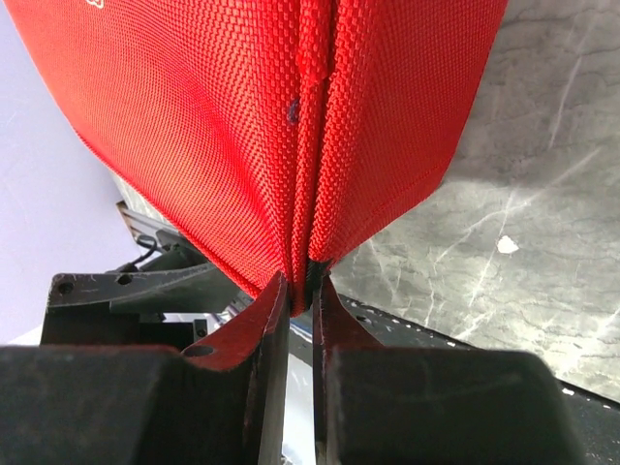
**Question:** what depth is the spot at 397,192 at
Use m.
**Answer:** 0.13

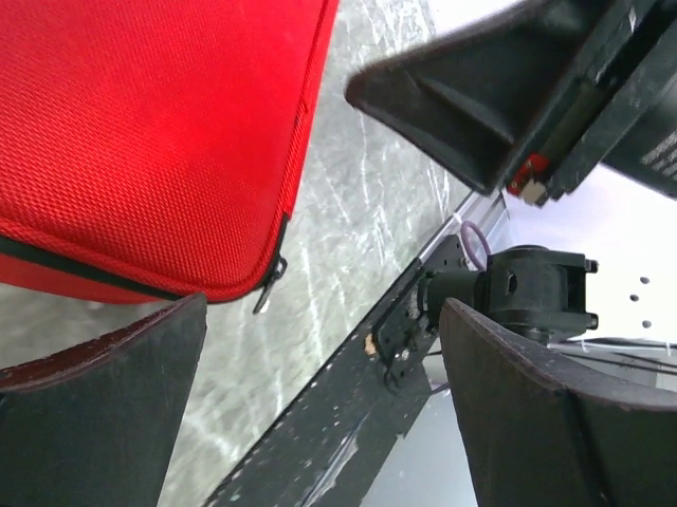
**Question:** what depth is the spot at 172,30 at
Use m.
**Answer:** 0.15

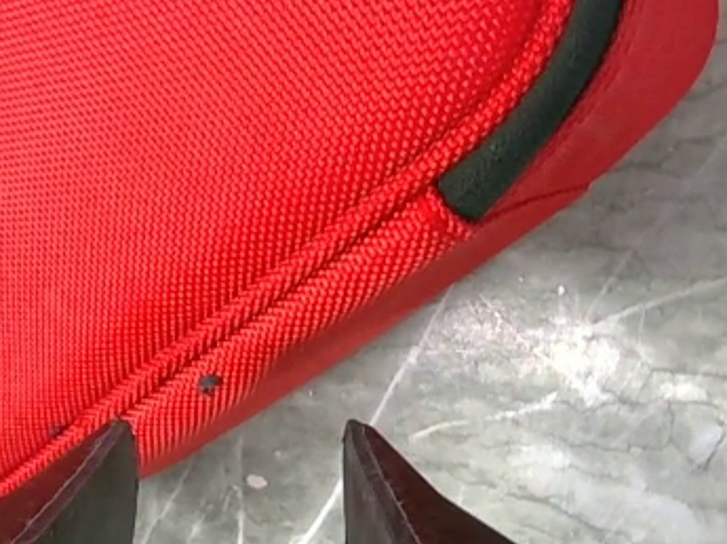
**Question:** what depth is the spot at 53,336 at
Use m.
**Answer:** 0.17

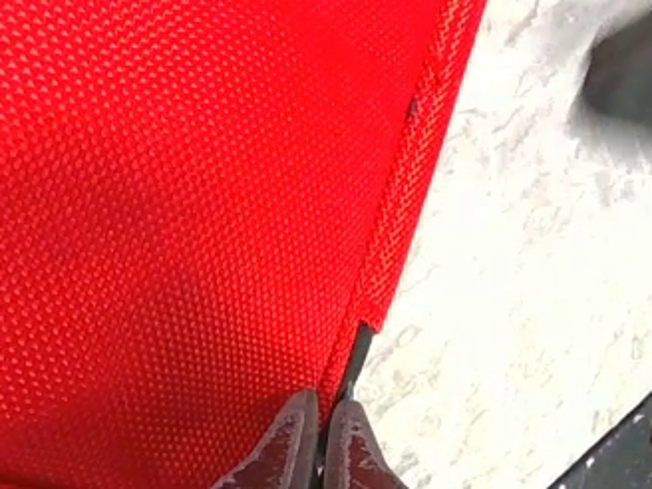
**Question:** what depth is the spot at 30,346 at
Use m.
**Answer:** 0.15

